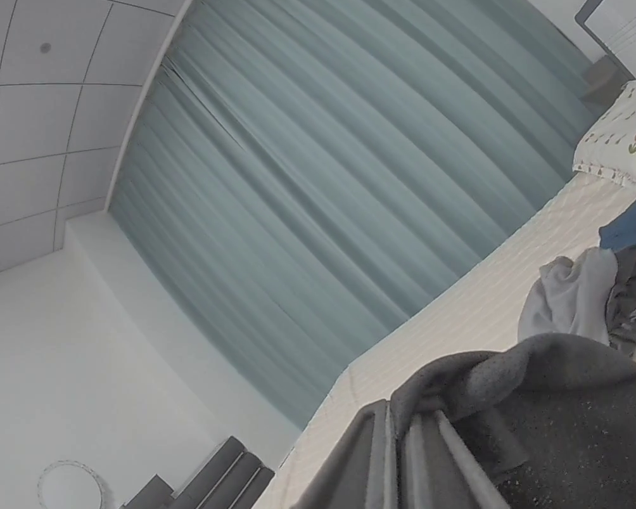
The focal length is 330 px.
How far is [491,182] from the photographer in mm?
1480

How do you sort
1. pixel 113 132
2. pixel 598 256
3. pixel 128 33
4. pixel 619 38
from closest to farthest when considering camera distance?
pixel 598 256
pixel 619 38
pixel 128 33
pixel 113 132

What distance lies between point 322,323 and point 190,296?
1318mm

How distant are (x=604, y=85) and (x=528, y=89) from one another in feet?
1.25

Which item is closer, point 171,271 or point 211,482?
point 211,482

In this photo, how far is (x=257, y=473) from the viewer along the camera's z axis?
2406 millimetres

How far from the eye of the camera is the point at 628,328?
1.094 feet

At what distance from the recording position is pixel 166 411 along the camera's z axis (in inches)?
104.45

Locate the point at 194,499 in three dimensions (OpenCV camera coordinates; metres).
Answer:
(-0.952, 1.734, 2.055)

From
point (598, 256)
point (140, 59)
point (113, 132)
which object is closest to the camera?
point (598, 256)

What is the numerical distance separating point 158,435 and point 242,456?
28.18 inches

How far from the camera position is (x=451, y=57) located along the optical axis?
1.37 metres

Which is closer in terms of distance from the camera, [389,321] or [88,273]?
[389,321]

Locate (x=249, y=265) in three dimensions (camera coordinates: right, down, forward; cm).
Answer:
(-50.5, 8.0, 243.5)

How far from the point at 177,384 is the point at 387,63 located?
281.4cm

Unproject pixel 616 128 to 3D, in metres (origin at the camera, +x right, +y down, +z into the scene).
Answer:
(0.896, -0.382, 0.696)

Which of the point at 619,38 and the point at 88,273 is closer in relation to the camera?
the point at 619,38

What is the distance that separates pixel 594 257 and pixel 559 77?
1.35m

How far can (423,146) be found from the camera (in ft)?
5.20

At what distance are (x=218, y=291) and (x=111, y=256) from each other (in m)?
1.18

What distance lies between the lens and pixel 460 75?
1.38m

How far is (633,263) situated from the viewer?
13.77 inches

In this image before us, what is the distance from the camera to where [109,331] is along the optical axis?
2.80m
